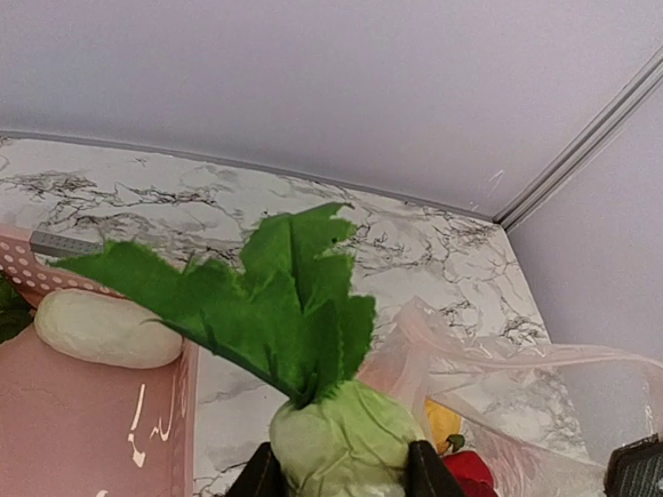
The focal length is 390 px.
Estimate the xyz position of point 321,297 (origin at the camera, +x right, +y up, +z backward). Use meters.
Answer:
(-0.002, -0.011, -0.088)

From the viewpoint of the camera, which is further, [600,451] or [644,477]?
[600,451]

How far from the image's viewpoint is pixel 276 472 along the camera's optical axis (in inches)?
3.14

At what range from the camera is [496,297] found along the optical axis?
557 millimetres

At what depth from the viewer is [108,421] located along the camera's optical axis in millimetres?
252

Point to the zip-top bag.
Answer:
(518, 371)

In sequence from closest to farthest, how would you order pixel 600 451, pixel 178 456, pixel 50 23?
pixel 178 456
pixel 50 23
pixel 600 451

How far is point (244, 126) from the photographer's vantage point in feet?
1.537

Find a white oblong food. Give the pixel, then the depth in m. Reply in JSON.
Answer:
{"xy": [106, 329], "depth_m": 0.251}

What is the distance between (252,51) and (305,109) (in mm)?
105

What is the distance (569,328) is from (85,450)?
26.78 inches

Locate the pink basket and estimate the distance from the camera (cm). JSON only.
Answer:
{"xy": [72, 434], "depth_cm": 23.2}

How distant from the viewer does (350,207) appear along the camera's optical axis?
1.728 ft

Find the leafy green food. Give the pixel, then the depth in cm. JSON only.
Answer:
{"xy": [341, 446], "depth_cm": 7.8}

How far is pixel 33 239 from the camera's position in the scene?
23.1cm

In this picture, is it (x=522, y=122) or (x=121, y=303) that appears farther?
(x=522, y=122)

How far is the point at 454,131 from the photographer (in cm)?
53.0

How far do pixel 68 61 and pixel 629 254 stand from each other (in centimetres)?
81.0

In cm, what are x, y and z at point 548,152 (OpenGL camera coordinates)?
(37.6, 17.0, -58.7)

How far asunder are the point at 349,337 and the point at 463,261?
0.525 meters

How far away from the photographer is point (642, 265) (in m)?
0.455
